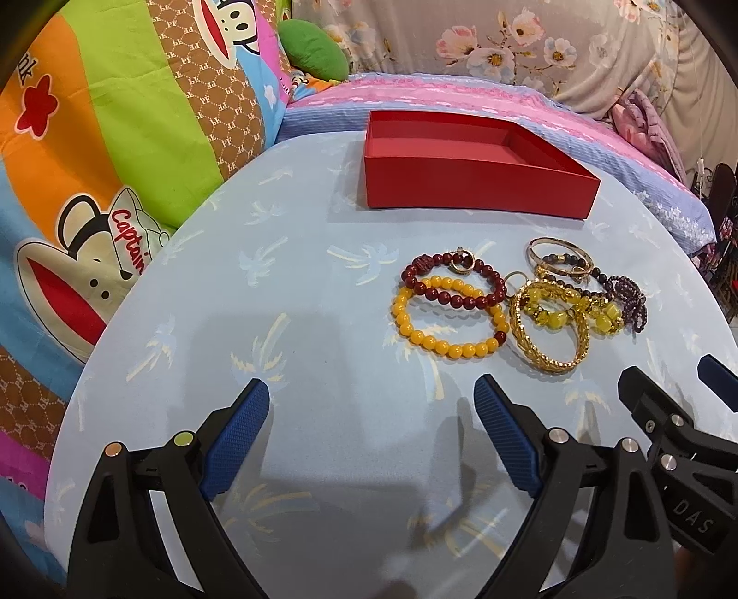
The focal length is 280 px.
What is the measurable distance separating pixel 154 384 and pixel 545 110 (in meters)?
1.181

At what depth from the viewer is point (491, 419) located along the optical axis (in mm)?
94

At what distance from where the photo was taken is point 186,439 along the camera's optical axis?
6.5 cm

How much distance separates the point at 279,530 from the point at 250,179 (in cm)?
36.2

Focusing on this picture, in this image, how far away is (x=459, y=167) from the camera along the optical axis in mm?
207

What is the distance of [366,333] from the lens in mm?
156

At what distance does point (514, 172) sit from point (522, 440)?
8.54 inches

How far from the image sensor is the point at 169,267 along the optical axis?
206mm

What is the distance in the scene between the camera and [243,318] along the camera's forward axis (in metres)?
0.166

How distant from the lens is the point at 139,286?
19.2 cm

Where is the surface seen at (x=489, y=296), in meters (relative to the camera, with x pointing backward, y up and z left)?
(-0.156, 0.002, -0.070)

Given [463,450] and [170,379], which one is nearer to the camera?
[463,450]

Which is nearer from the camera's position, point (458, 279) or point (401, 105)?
point (458, 279)

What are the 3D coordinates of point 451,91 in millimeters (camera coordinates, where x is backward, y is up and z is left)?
(-685, 652, -257)

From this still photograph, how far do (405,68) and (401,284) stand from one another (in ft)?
4.127

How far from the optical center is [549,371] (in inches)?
5.17

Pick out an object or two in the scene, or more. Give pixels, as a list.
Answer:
- dark red bead bracelet (461, 295)
- yellow bead bracelet (442, 343)

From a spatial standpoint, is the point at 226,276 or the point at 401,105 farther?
the point at 401,105
